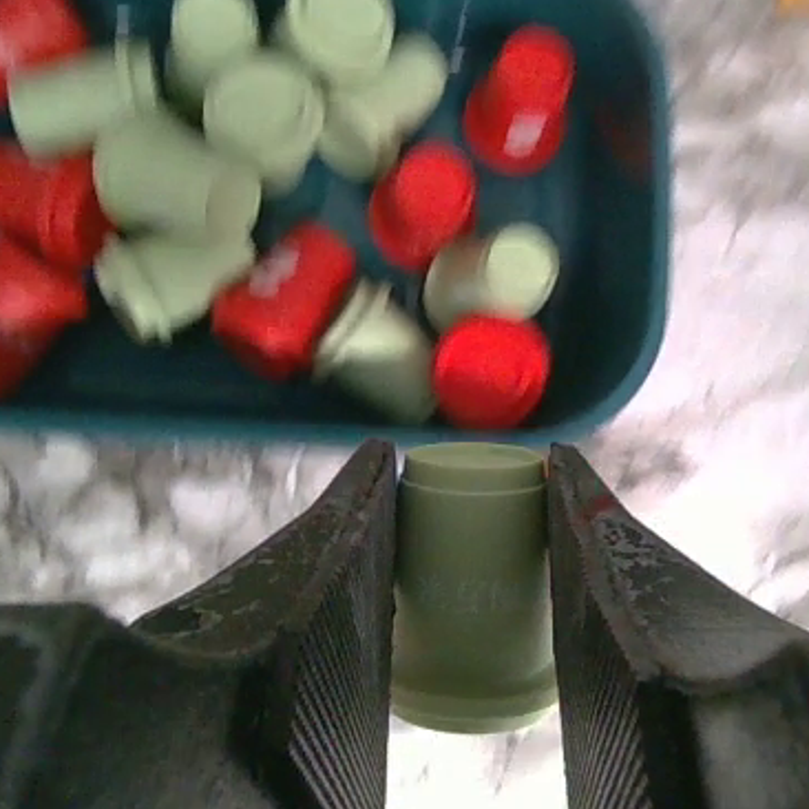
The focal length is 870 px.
1. To be centred horizontally in the shot, must the red coffee capsule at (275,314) move to the right or to the left?
right
2. From this view, does the red coffee capsule appear narrower than 1 cm? (Y/N)
N
